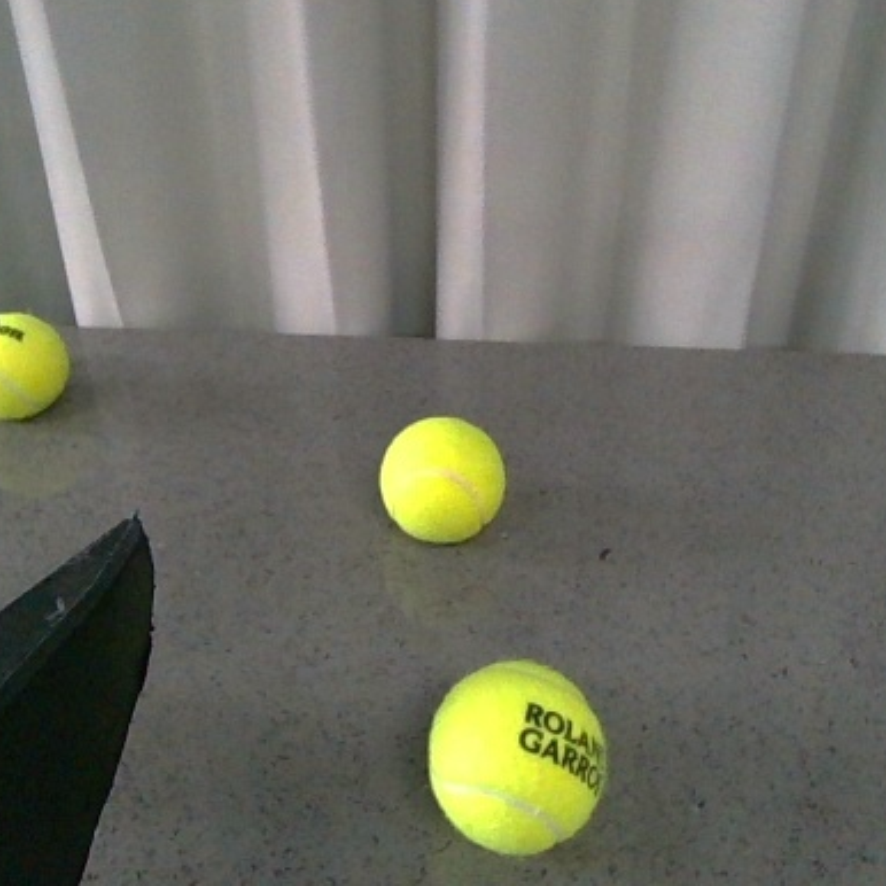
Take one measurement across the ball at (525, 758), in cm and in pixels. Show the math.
True size ≈ 6.7 cm
Endpoints: (430, 758), (607, 758)
Size in the image = 607 - 430 = 177 px
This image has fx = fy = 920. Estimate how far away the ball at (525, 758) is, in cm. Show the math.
Depth = focal length · true size / size in the image = 920 · 6.7 / 177 = 34.8 cm
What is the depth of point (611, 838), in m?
0.357
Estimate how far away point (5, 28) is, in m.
0.626
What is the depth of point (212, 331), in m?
0.729
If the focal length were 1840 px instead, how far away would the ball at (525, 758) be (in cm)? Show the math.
Depth = focal length · true size / size in the image = 1840 · 6.7 / 177 = 69.6 cm
